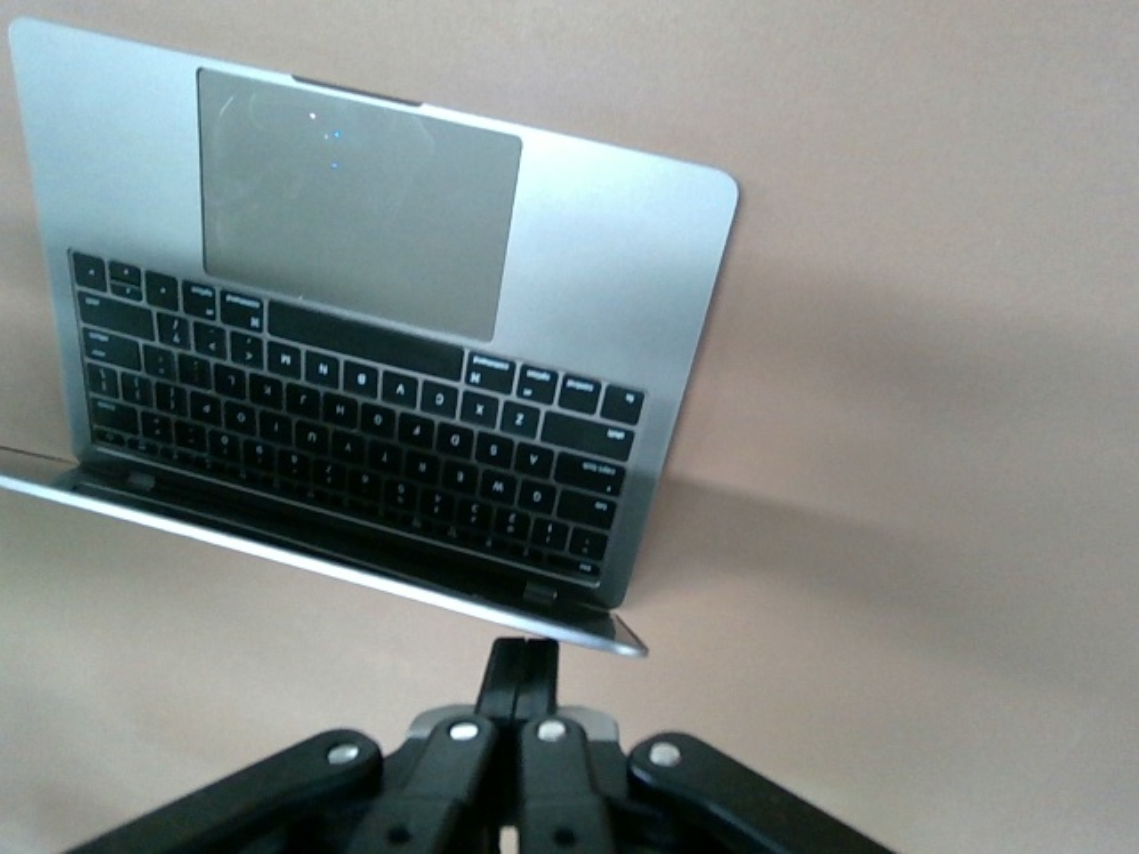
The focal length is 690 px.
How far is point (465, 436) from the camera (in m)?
0.318
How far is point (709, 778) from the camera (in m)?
0.103
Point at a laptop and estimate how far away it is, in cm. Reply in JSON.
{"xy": [381, 337], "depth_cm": 30.5}
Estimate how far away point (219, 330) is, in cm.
31.8
